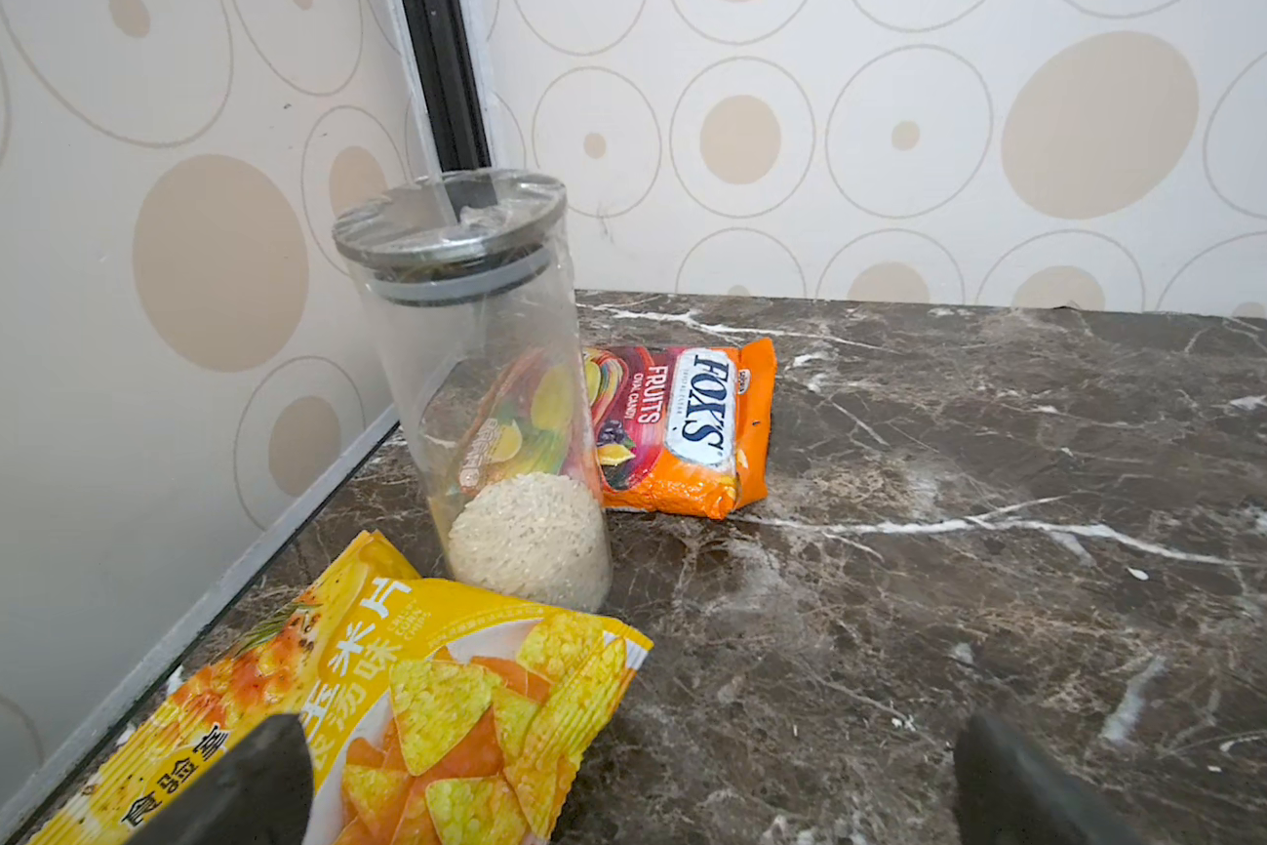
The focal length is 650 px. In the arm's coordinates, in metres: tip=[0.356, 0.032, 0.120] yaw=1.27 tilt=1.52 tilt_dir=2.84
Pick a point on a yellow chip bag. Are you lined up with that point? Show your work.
Yellow chip bag: at (396, 727)
Spot straight below the gripper: below the picture
Offset right in the picture ~ -0.073 m
Offset up in the picture ~ 0.058 m
Picture right, in the arm's axes = (cos(yaw), sin(yaw)) = (cos(1.27), sin(1.27)) = (0.296, 0.955)
Picture up, in the arm's axes = (-sin(yaw), cos(yaw)) = (-0.955, 0.296)
Move = offset right * picture right + offset up * picture up = -0.073 * (0.296, 0.955) + 0.058 * (-0.955, 0.296) = (-0.077, -0.053) m
New position = tip + move = (0.356, 0.032) + (-0.077, -0.053) = (0.279, -0.021) m
Length of the move = sqrt((-0.077)**2 + (-0.053)**2) = 0.093 m
Lined up (within 0.02 m)? 0.093 >= 0.02, so no
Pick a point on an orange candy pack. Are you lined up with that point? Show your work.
Orange candy pack: at (678, 428)
Spot straight below the gripper: below the picture
Offset right in the picture ~ 0.014 m
Offset up in the picture ~ 0.197 m
Picture right, in the arm's axes = (cos(yaw), sin(yaw)) = (cos(1.27), sin(1.27)) = (0.296, 0.955)
Picture up, in the arm's axes = (-sin(yaw), cos(yaw)) = (-0.955, 0.296)
Move = offset right * picture right + offset up * picture up = 0.014 * (0.296, 0.955) + 0.197 * (-0.955, 0.296) = (-0.184, 0.072) m
New position = tip + move = (0.356, 0.032) + (-0.184, 0.072) = (0.172, 0.104) m
Length of the move = sqrt((-0.184)**2 + 0.072**2) = 0.198 m
Lined up (within 0.02 m)? 0.198 >= 0.02, so no
